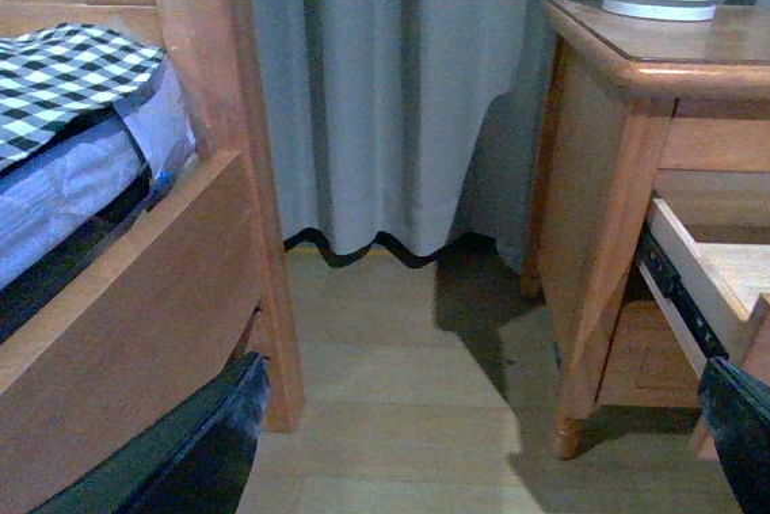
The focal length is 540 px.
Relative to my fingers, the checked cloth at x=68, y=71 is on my left.
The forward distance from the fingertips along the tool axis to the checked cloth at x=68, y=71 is 31 cm.
